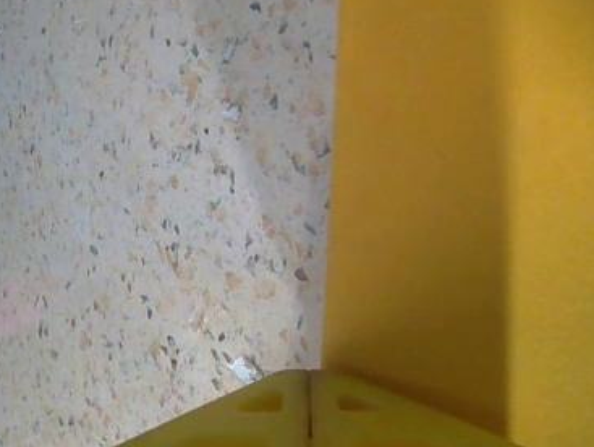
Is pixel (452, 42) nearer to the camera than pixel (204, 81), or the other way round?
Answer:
pixel (452, 42)
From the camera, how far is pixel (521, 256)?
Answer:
7.1 cm
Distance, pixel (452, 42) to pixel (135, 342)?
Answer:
10.4 cm
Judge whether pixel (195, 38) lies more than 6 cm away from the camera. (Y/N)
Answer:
Y
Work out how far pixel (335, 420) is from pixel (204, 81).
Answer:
6.9 cm
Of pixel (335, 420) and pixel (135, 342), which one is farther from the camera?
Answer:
pixel (135, 342)
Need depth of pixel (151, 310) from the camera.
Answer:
14.1 cm
